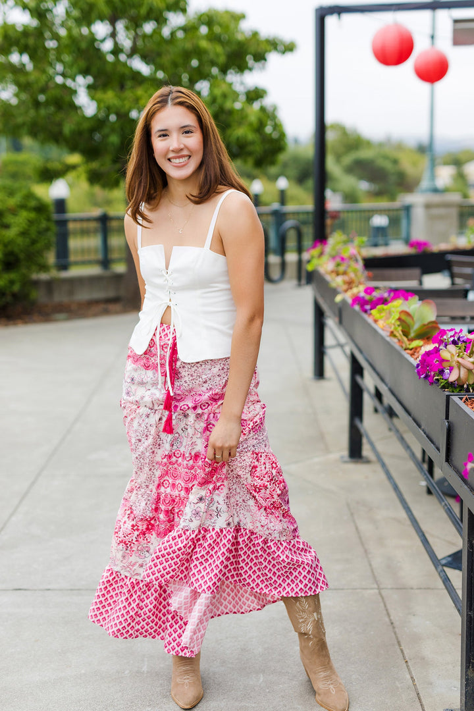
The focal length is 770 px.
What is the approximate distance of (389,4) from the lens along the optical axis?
17.5 feet

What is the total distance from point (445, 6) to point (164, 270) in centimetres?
400

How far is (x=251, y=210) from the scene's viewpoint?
2166 mm

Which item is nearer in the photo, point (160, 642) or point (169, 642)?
point (169, 642)

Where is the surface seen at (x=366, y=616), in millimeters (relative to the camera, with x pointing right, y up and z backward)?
(479, -966, -2850)

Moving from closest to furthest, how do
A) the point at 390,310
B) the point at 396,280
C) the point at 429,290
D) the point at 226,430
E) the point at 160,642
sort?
the point at 226,430
the point at 160,642
the point at 390,310
the point at 429,290
the point at 396,280

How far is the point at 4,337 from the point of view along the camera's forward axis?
832cm

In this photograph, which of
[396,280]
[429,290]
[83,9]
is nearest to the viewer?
[429,290]

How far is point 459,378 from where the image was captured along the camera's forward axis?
2152 millimetres

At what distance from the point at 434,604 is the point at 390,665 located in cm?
46

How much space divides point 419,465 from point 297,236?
976 centimetres

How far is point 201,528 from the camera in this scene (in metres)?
2.26

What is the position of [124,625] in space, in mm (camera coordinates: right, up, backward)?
(-343, -826, -2354)

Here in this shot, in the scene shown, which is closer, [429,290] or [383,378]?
[383,378]

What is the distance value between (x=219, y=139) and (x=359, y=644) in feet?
5.74

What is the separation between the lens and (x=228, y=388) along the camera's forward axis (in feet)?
7.22

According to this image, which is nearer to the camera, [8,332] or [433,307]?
[433,307]

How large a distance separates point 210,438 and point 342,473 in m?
2.27

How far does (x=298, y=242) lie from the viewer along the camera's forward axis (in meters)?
12.2

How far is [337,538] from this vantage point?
351cm

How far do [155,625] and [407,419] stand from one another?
1058 mm

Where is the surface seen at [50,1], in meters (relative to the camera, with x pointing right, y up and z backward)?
(-2.14, 4.05, -8.82)

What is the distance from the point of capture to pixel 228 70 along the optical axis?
9680 mm
